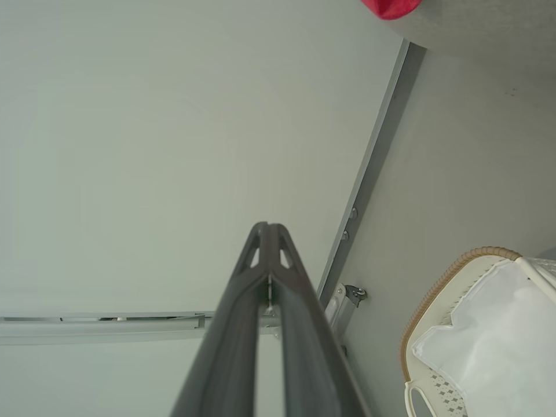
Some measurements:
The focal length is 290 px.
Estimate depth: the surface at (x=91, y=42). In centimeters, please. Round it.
53 centimeters
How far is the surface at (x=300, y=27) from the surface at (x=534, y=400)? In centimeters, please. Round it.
72 centimeters
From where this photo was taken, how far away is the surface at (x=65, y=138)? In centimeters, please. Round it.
60 centimeters
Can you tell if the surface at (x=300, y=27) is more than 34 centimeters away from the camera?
yes
